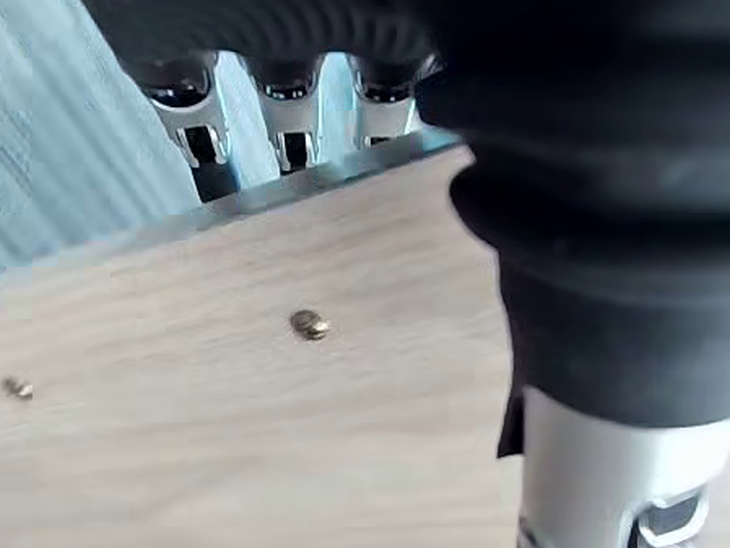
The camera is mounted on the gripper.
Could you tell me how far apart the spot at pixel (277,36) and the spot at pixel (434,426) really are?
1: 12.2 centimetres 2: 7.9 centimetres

1: 12.2 centimetres

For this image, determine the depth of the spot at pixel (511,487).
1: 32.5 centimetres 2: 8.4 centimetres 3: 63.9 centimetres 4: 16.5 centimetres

4: 16.5 centimetres

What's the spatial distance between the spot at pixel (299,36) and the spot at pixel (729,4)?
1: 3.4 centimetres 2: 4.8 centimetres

2: 4.8 centimetres

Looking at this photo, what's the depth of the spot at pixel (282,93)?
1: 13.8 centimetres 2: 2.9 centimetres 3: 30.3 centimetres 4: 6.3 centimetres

1: 13.8 centimetres

